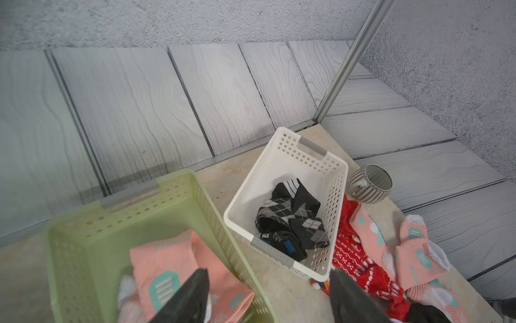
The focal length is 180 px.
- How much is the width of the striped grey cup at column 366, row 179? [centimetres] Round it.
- 12 centimetres
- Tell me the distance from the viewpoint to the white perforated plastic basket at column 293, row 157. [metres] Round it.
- 0.50 metres
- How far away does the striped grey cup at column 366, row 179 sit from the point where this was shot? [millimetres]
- 473 millimetres
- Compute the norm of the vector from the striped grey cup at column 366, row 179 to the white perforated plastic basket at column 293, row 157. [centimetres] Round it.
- 20 centimetres
